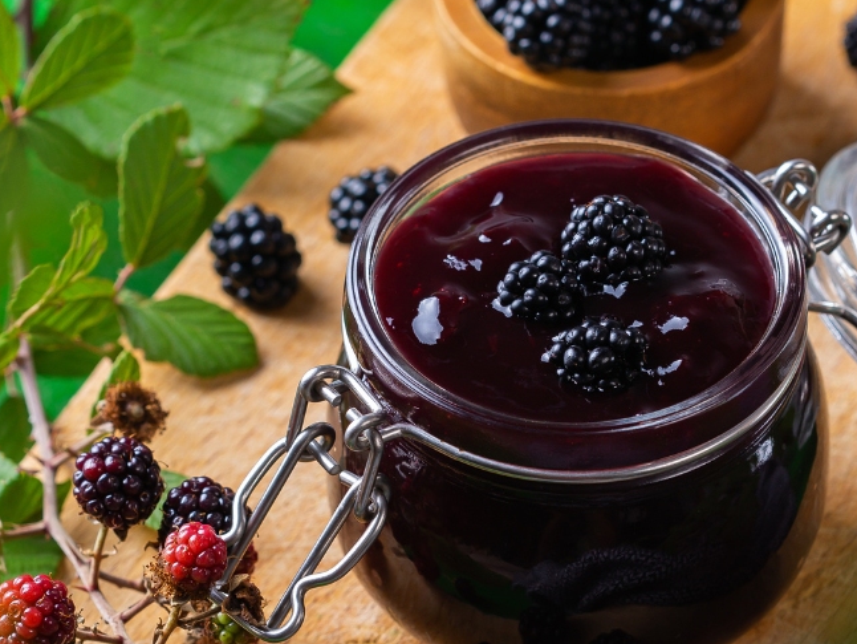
The real-world length of the small wooden bowl comes to approximately 3.0 inches.
Checking the metal wire bail clasp near (350, 503) against the small wooden bowl, the farther from the camera turns out to be the small wooden bowl.
The estimated width of the metal wire bail clasp near (350, 503) is 1.0 inches.
